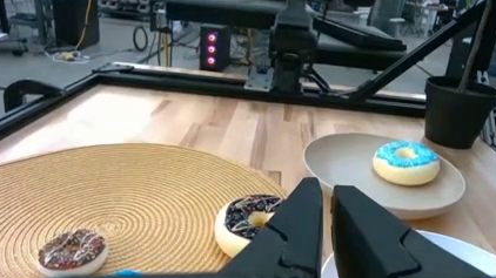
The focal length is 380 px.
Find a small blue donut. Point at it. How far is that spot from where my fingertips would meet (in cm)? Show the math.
Where the fingertips would meet: at (331, 196), depth ≈ 11.0 cm
Small blue donut: at (388, 154), depth ≈ 51.5 cm
Forward = object depth − fingertip depth = 51.5 − 11.0 = 40.5 cm
Right of the fingertips ≈ 11.5 cm
Down from the fingertips ≈ 1.4 cm
Total distance = √(forward² + right² + down²) = √(40.5² + 11.5² + 1.4²) = 42.1 cm
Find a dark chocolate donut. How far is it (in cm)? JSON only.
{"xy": [260, 202], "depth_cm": 37.0}
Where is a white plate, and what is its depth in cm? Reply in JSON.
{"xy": [487, 262], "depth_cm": 37.9}
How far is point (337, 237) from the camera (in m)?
0.093
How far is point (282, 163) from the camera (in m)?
0.571
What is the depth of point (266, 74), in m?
0.958
